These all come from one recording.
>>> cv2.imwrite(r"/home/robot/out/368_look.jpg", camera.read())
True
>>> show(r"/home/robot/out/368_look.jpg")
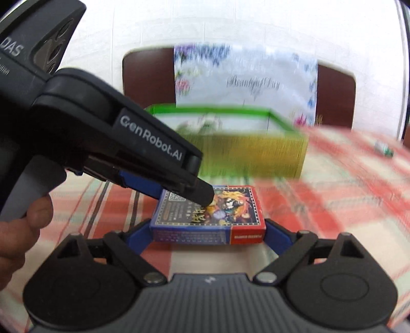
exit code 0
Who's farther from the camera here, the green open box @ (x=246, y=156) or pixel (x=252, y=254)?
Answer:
The green open box @ (x=246, y=156).
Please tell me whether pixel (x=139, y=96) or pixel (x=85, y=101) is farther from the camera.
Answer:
Pixel (x=139, y=96).
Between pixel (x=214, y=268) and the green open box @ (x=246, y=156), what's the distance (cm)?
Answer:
15.3 centimeters.
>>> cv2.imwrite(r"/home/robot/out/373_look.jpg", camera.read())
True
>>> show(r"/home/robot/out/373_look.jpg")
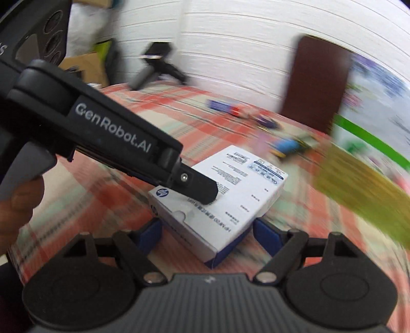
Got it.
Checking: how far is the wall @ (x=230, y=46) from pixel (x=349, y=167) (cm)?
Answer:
48.7 centimeters.
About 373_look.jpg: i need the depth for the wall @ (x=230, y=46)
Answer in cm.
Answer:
47.5 centimeters.
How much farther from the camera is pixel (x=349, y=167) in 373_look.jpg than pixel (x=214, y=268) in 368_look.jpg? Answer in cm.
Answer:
4.5 centimeters.
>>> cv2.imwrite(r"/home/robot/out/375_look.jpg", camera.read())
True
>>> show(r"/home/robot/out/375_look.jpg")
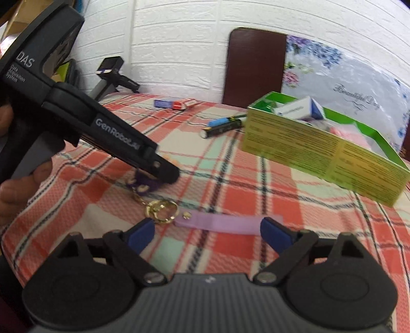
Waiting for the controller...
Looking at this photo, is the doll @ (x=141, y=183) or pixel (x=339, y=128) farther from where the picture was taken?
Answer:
Pixel (x=339, y=128).
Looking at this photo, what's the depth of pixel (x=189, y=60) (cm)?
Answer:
52.8 centimeters.
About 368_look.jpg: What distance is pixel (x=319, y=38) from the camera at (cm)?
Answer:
46.6 centimeters.
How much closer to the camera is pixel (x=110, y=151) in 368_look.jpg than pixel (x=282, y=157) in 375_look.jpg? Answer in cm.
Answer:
18.4 centimeters.
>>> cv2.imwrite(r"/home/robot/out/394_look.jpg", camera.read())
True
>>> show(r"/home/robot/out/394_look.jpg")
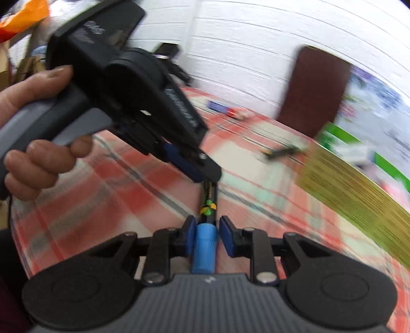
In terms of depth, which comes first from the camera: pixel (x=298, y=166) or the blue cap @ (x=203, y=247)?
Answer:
The blue cap @ (x=203, y=247).
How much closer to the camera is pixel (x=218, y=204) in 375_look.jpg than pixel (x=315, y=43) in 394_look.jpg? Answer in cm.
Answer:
18.5 centimeters.
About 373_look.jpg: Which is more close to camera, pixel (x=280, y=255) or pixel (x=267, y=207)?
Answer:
Pixel (x=280, y=255).
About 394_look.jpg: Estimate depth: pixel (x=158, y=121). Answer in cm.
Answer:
11.3 centimeters.
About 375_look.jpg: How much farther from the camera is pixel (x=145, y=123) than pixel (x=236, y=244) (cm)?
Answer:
20.0 centimeters.
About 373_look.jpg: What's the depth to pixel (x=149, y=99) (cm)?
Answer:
40.4 centimeters.
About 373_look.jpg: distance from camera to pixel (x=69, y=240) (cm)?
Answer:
11.9 centimeters.
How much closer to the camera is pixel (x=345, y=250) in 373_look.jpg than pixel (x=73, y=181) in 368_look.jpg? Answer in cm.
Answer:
18.9 centimeters.
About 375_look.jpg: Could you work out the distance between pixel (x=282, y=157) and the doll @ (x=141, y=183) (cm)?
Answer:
18.9 centimeters.
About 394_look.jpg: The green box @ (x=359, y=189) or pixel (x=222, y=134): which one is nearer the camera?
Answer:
The green box @ (x=359, y=189).
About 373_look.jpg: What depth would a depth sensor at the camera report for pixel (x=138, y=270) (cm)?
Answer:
5.9 centimeters.
